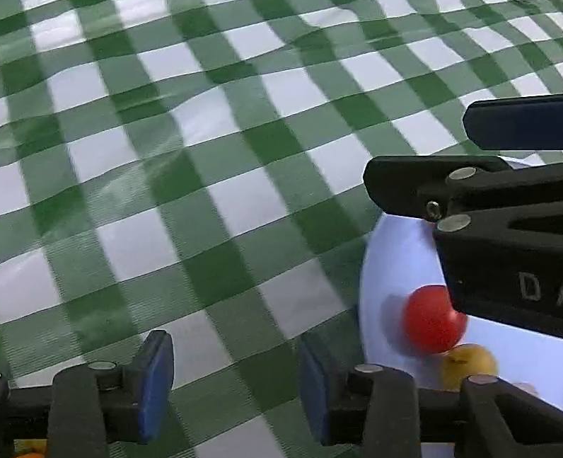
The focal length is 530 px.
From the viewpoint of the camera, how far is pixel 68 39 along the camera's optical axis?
0.316 metres

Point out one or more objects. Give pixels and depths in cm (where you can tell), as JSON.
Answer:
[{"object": "small yellow fruit", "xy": [469, 364]}, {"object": "red tomato", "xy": [432, 319], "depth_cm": 23.1}, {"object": "pale blue plate", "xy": [386, 268], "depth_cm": 25.1}, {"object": "green-and-white checked cloth", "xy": [110, 63], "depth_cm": 31.1}]

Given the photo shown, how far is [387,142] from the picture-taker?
30.8cm

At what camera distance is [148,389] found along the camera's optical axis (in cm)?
10.6

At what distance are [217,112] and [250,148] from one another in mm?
31

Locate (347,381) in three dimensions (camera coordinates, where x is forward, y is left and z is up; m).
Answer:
(0.107, -0.014, -0.032)

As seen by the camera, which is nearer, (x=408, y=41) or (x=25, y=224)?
(x=25, y=224)

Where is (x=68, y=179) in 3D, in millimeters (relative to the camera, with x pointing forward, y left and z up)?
(262, 112, 26)

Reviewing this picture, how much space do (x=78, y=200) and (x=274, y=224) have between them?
10.3 cm

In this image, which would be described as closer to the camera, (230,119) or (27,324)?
(27,324)

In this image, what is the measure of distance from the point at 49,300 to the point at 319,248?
137mm

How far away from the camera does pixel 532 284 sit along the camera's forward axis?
9.0cm

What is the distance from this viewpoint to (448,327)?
0.754 ft

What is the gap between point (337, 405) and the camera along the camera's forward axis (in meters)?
0.100

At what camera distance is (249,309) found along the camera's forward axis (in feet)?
0.821

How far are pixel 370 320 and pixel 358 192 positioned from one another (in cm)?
8.4

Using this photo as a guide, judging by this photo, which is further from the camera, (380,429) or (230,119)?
(230,119)

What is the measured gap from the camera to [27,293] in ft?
0.752
